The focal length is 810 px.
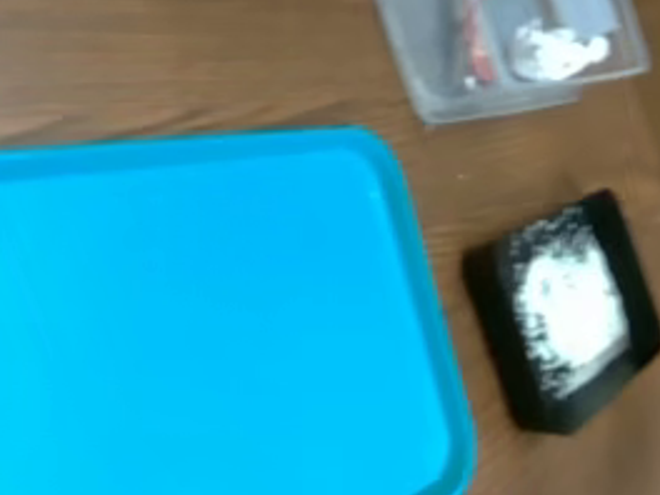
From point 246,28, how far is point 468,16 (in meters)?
0.190

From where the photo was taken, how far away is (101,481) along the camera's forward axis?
1.525 ft

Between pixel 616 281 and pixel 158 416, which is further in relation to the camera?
pixel 616 281

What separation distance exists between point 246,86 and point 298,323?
182 millimetres

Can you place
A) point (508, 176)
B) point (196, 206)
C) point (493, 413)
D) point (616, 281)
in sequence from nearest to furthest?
point (196, 206)
point (493, 413)
point (508, 176)
point (616, 281)

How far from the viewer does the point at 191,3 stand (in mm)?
589

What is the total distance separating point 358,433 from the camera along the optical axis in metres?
0.611

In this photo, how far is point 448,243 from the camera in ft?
2.441

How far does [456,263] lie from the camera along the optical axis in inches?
29.26

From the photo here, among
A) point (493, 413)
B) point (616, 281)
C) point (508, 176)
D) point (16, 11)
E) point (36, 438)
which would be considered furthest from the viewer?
point (616, 281)

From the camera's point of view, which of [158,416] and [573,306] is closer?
[158,416]

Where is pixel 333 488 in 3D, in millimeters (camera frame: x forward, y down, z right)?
(582, 166, 2)

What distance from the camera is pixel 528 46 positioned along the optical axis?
2.739 feet

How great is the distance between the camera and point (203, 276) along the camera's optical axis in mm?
543

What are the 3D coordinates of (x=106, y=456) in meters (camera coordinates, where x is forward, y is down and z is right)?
(0.470, 0.118, -0.128)

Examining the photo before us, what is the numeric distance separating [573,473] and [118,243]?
51.4cm

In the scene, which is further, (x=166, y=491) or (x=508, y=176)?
(x=508, y=176)

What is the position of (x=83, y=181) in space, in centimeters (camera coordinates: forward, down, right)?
(49.3, -4.1, -15.1)

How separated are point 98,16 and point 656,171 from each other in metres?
0.831

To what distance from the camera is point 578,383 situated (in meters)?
0.836

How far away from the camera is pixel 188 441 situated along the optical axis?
1.670 ft

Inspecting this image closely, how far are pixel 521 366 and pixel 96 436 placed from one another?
40.2 centimetres

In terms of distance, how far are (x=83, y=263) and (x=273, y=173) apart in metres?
0.175
